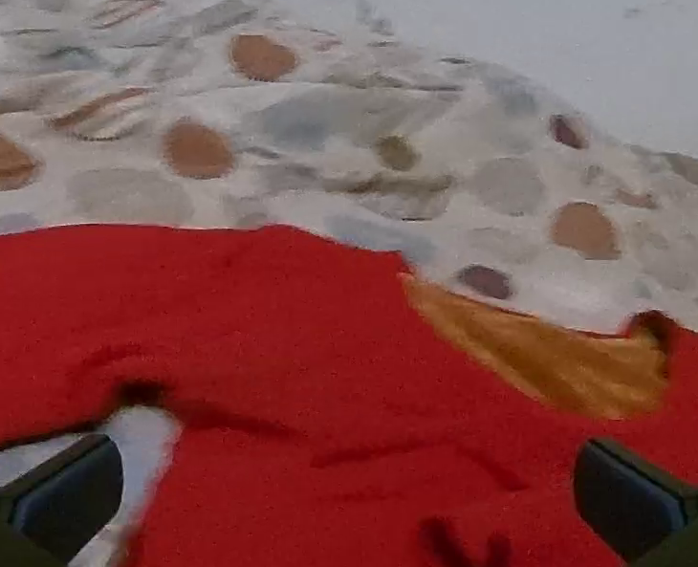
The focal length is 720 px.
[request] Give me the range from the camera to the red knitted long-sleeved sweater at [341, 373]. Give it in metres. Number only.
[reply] 0.288
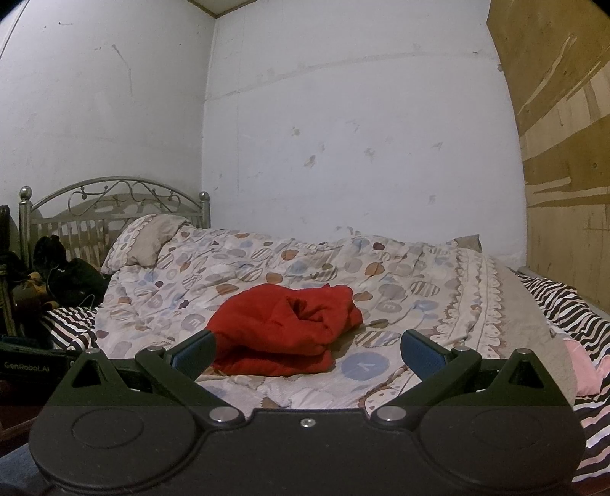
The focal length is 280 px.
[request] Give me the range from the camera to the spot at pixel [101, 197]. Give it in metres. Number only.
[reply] 1.357
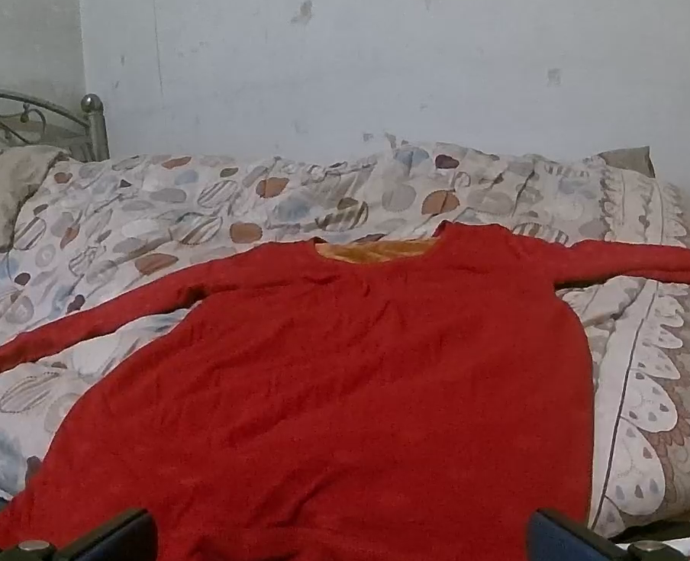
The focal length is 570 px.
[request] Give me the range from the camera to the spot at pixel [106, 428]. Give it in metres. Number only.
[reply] 0.379
